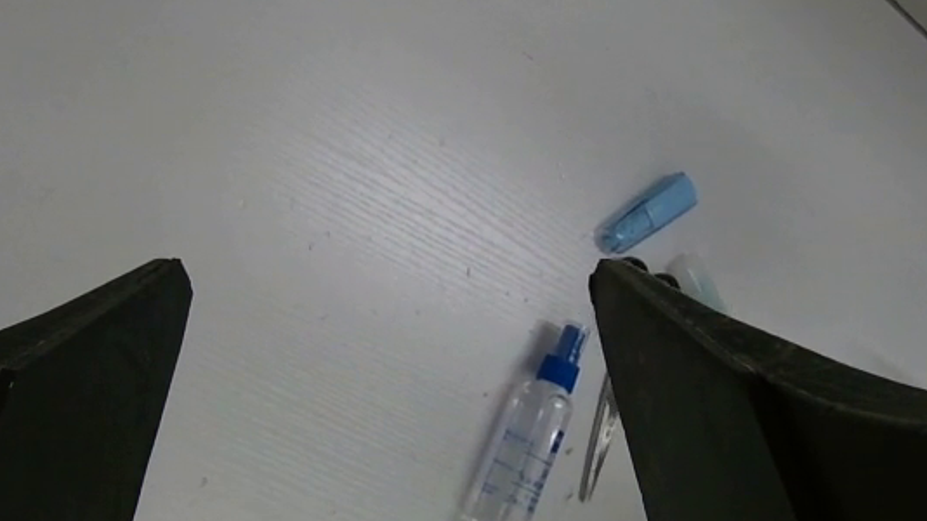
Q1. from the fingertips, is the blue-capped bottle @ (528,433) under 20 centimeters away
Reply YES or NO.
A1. NO

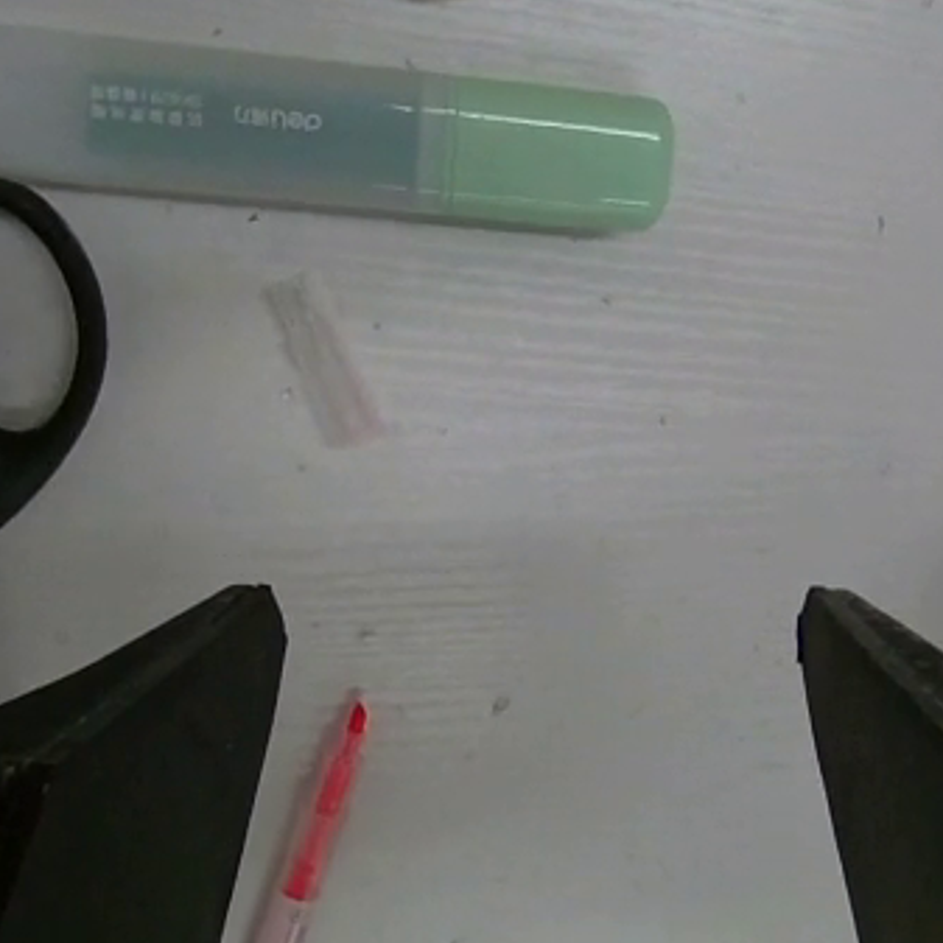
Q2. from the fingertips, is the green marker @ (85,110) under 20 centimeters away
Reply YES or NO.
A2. YES

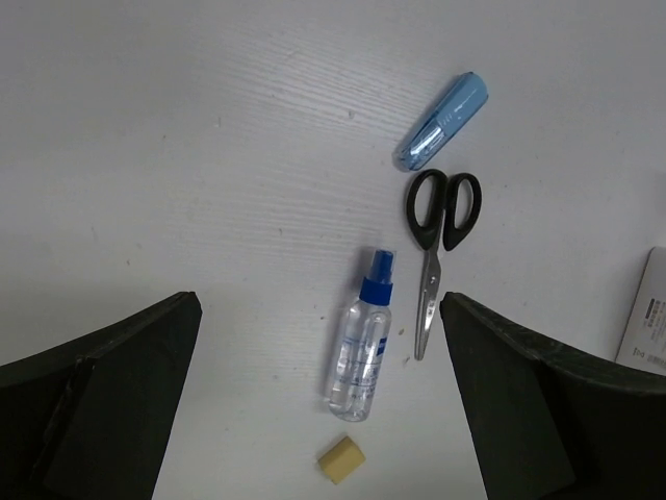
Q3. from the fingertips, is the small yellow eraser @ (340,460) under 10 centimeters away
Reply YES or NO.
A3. NO

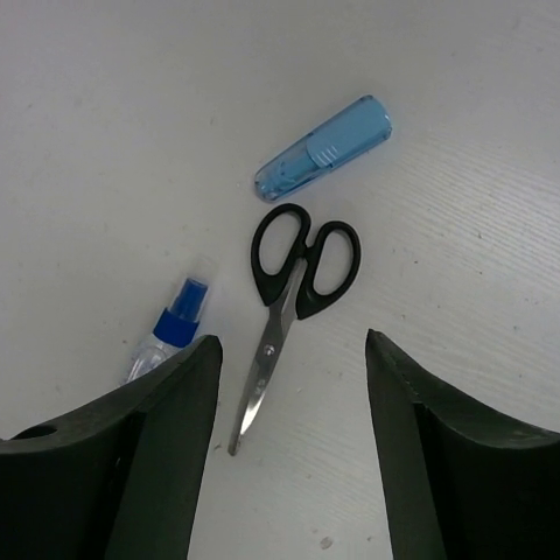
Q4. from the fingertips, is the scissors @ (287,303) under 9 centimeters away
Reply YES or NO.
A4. NO

